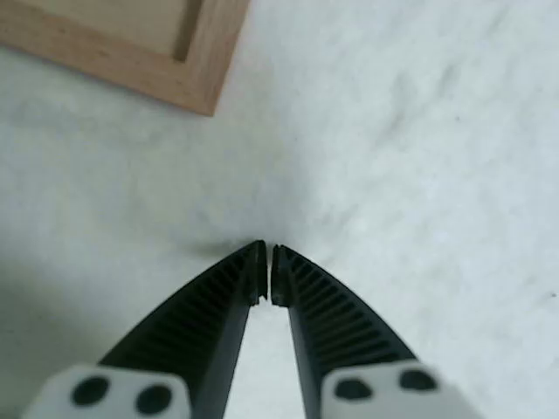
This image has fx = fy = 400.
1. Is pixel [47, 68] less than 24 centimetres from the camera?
yes
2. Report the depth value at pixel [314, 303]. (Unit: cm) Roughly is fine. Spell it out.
ten centimetres
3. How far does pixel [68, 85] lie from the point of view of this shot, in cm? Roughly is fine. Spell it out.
ten centimetres
